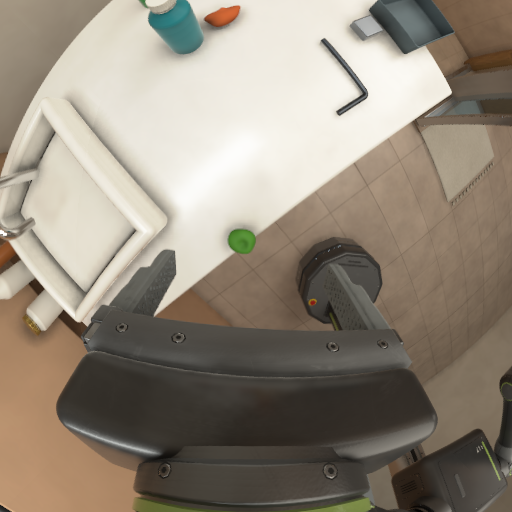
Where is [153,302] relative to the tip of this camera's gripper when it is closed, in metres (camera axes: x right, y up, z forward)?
(-0.054, -0.016, -0.046)

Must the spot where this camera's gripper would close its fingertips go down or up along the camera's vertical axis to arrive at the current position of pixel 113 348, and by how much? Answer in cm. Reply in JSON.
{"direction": "down", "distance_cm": 1.9}

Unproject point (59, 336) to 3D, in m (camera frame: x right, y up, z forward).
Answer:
(-0.630, -0.258, 0.513)

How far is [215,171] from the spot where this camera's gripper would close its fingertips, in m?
0.299

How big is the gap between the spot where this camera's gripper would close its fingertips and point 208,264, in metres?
0.333

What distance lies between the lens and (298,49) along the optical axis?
29.9 cm

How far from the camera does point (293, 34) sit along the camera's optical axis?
284 mm

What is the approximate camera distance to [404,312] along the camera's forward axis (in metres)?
1.691

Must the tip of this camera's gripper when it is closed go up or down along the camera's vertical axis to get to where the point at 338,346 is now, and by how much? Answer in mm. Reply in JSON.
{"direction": "down", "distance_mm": 21}

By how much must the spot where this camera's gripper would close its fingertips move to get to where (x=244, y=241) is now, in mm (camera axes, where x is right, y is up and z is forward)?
(-18, 37, 263)

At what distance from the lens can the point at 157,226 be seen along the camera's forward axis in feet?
1.238

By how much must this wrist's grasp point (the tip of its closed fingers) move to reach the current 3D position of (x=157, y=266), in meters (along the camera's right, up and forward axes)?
(-0.057, 0.003, -0.032)

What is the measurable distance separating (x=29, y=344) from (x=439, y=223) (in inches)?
91.62

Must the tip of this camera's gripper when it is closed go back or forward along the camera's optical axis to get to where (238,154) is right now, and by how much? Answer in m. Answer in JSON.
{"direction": "forward", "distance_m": 0.225}

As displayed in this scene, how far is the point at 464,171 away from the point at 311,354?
2022mm

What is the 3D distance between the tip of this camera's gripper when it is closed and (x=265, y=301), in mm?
1458

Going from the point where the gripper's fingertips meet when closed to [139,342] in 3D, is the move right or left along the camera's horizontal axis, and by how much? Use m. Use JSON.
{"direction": "left", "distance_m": 0.033}

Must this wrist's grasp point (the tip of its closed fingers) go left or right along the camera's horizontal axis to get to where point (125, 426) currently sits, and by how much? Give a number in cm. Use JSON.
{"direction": "left", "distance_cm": 2.7}

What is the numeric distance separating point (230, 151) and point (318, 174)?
17.0cm

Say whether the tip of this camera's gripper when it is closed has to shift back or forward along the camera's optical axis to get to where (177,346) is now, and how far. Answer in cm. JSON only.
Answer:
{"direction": "back", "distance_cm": 10.0}
